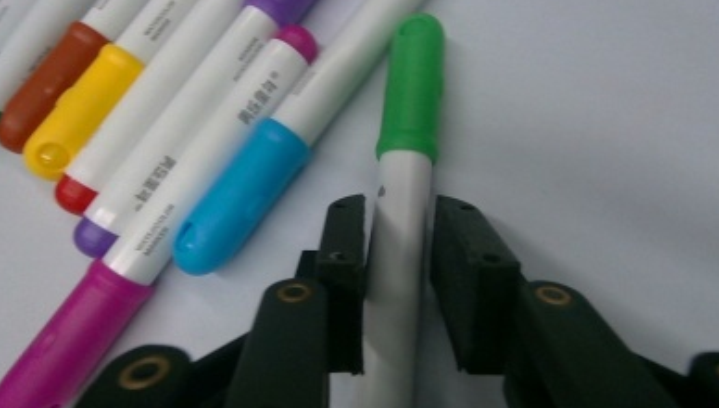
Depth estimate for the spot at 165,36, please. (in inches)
5.2
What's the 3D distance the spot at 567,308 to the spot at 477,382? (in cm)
5.2
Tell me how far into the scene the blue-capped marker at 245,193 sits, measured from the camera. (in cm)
11.2
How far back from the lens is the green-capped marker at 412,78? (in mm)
100
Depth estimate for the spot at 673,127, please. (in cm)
11.5
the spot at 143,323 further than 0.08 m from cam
yep
